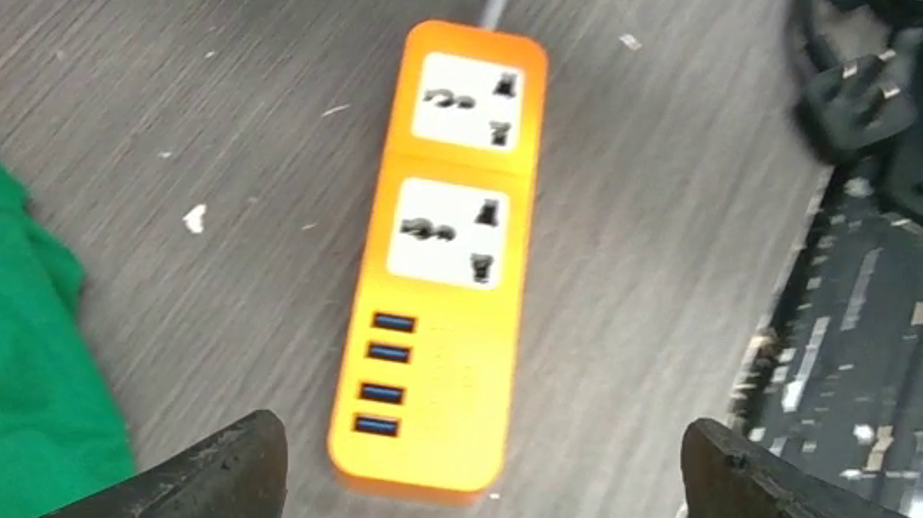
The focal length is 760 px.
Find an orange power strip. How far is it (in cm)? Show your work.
Location: (421, 415)
Edges: (364, 249), (524, 277)
Size in pixels = sqrt((524 - 364)^2 + (277 - 249)^2) = 162 px
Physical size ≈ 4.9 cm
Depth = focal length * physical size / size in pixels = 760 * 4.9 / 162 = 23.0 cm
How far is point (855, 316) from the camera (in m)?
0.281
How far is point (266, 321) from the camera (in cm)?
24.6
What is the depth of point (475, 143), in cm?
24.4
